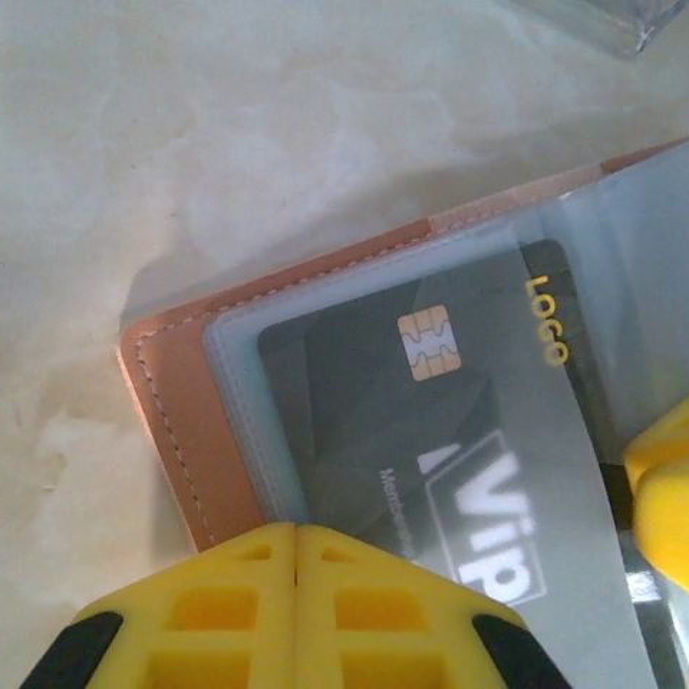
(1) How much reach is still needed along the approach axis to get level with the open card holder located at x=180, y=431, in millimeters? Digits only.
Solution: 6
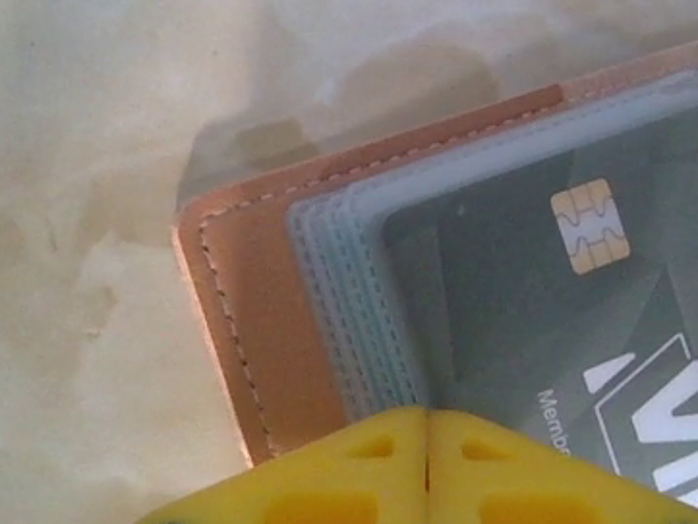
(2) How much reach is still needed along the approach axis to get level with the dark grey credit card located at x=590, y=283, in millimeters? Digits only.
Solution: 14
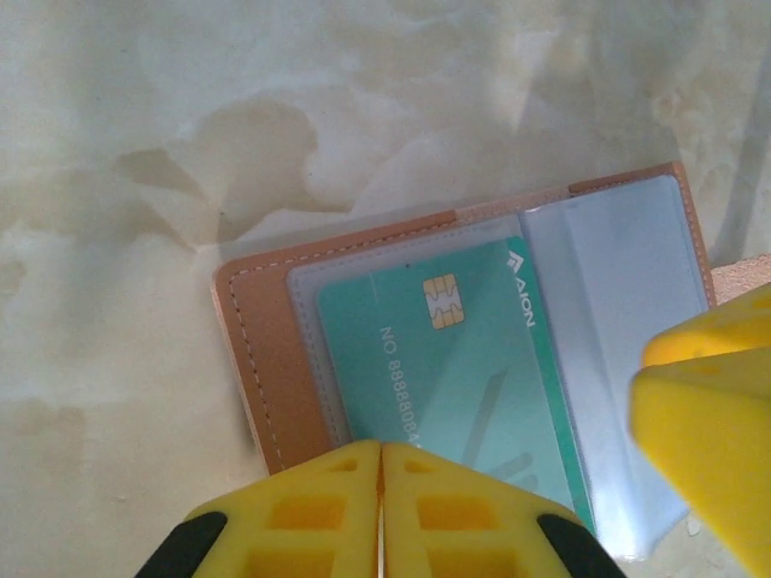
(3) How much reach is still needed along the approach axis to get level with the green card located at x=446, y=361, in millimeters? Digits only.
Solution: 17
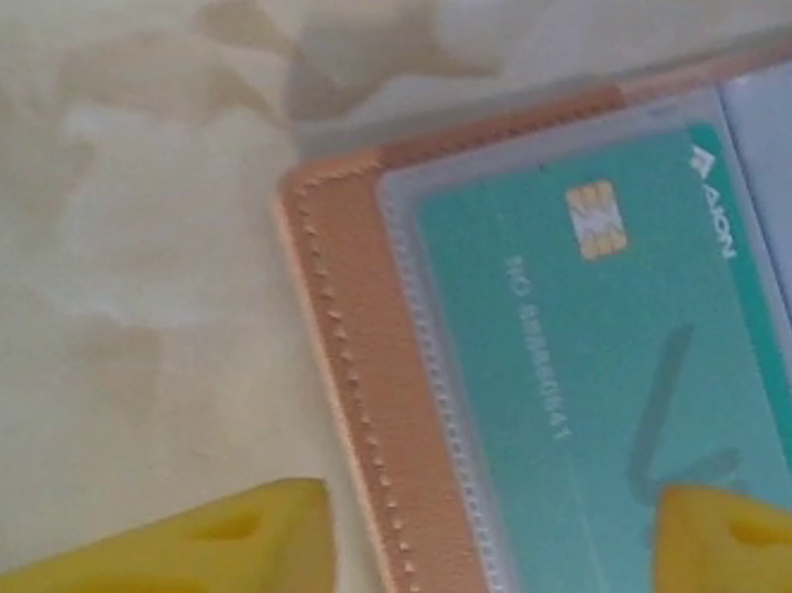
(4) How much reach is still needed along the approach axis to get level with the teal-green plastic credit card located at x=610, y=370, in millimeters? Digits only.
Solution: 44
